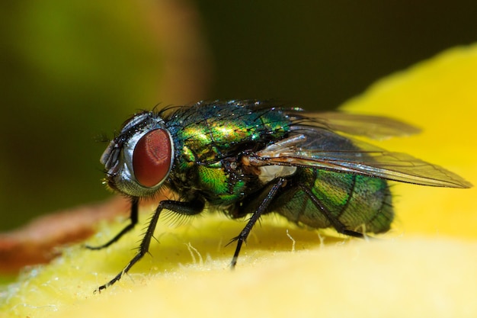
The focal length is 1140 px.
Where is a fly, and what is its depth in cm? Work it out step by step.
Location: (263, 168)
Opposite edges: (101, 162), (470, 186)
Size in pixels = √((470 - 101)² + (186 - 162)²) = 370 px
Physical size ≈ 1.1 cm
Depth = focal length · physical size / size in pixels = 1140 · 1.1 / 370 = 3.4 cm
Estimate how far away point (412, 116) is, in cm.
4.3
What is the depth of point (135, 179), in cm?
3.4
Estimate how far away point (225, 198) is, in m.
0.035
